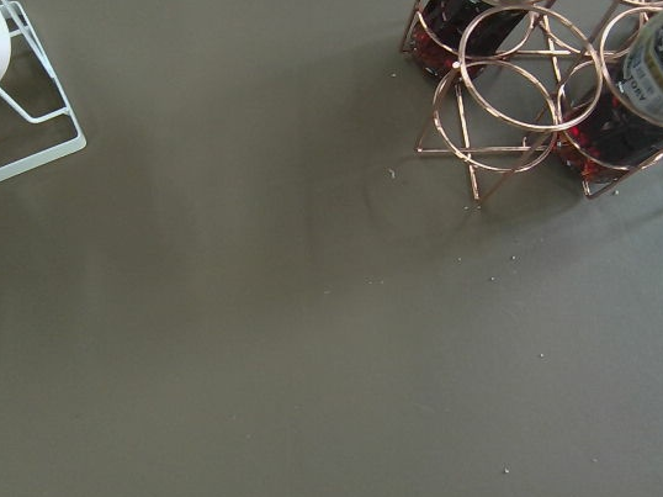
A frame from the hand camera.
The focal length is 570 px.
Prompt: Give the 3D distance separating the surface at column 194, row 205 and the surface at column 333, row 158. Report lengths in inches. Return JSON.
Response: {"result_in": 4.3}

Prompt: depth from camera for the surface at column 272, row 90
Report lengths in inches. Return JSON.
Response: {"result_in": 17.5}

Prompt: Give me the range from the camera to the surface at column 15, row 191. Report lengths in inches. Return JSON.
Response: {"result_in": 15.9}

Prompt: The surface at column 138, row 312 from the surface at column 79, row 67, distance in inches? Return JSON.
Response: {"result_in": 7.8}

